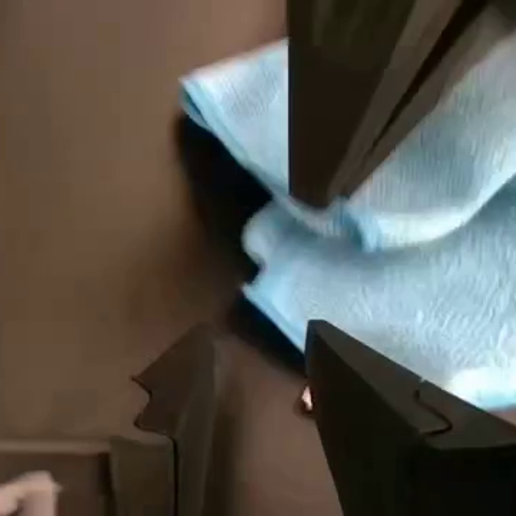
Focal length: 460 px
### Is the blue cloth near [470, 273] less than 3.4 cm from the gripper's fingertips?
No.

